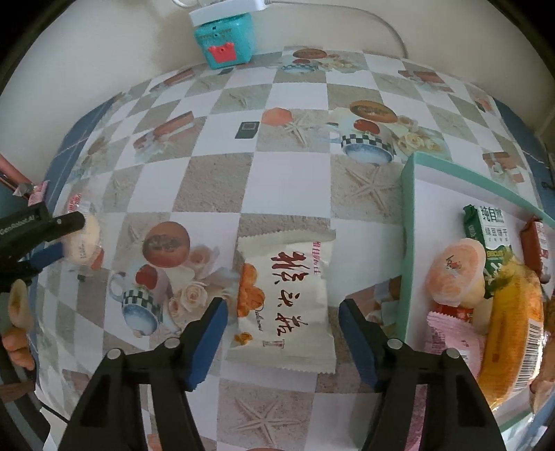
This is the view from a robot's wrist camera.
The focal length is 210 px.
what is distance of the teal-rimmed tray located at 409,242 to the camera
[1] 2.7 in
[2] 4.6 in

[2] 4.6 in

Which is nearest the camera out of the cream packet located at 284,298 and pixel 160,270?
[1] pixel 160,270
[2] the cream packet located at 284,298

[2] the cream packet located at 284,298

Estimate the distance from the camera to the pink packet located at 451,333.
[1] 3.4 in
[2] 2.2 in
[3] 1.4 in
[4] 5.4 in

[1] 3.4 in

